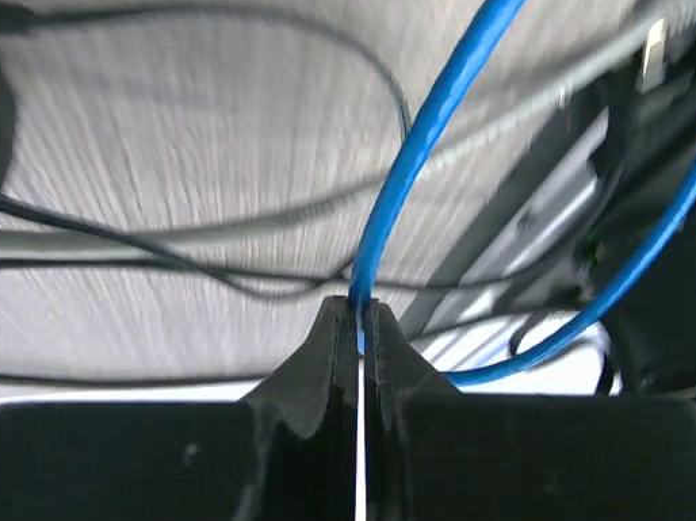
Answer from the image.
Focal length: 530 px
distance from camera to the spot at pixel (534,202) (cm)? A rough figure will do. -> Around 23cm.
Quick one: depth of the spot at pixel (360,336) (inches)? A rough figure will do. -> Around 4in.
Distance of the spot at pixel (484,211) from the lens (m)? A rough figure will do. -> Around 0.23m.
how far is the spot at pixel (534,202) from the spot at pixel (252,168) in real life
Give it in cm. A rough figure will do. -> Around 12cm.
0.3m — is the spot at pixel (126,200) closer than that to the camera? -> Yep.
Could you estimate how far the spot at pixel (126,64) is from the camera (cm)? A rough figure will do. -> Around 13cm.
